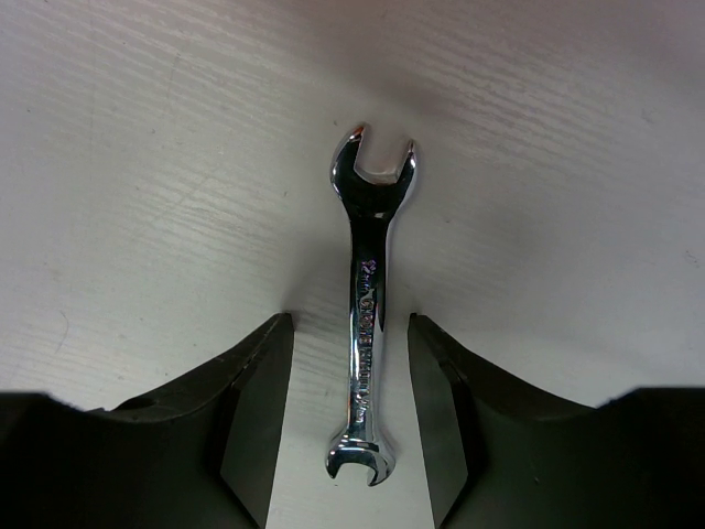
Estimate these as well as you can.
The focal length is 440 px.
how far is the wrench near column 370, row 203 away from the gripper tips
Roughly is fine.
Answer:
2 in
